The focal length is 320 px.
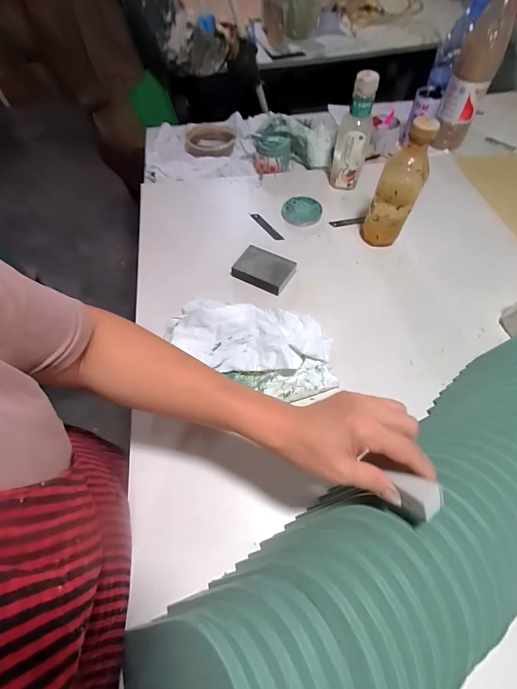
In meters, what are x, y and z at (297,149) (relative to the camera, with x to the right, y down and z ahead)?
(0.095, -0.471, 0.768)

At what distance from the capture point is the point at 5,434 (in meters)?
0.188

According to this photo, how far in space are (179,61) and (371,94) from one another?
59.8cm

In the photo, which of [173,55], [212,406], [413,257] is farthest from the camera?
[173,55]

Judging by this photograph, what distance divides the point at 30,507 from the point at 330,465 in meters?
0.209

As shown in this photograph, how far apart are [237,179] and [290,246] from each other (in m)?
0.224

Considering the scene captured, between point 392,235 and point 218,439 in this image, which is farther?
point 392,235

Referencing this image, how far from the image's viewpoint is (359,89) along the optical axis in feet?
1.813

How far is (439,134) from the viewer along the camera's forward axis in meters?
0.793

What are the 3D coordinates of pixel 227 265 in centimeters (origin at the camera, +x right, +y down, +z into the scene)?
(-8.5, -21.8, 87.5)

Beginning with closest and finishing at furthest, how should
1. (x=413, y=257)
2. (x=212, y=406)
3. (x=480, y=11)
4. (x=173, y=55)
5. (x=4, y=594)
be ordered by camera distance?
(x=4, y=594), (x=212, y=406), (x=413, y=257), (x=480, y=11), (x=173, y=55)

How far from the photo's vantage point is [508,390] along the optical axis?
1.177ft

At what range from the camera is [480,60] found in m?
0.659

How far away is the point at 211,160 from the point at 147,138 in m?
0.224

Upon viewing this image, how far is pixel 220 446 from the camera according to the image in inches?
17.05

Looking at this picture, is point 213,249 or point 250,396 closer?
point 250,396

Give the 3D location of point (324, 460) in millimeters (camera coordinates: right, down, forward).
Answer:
(55, 96, 264)

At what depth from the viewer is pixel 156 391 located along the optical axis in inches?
11.39

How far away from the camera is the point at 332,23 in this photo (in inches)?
50.01

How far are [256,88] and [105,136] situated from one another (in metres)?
0.525

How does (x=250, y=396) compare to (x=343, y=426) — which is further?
(x=250, y=396)

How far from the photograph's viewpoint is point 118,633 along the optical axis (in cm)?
30.4

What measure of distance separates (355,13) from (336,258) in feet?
4.362
